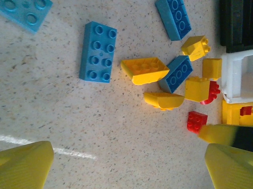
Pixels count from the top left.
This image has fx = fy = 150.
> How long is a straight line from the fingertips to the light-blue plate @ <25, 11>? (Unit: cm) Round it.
About 14 cm.
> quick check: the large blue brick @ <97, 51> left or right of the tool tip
Left.
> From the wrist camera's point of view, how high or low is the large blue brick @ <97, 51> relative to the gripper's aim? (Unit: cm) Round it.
Up 4 cm.
